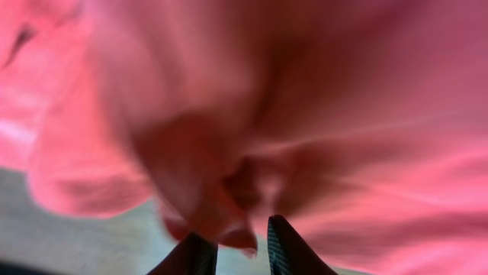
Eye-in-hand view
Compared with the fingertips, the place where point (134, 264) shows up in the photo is lower.
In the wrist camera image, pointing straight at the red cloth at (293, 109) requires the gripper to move up.
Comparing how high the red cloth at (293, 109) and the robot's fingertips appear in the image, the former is higher.
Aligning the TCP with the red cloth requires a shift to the right.
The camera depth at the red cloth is 3.7 inches.
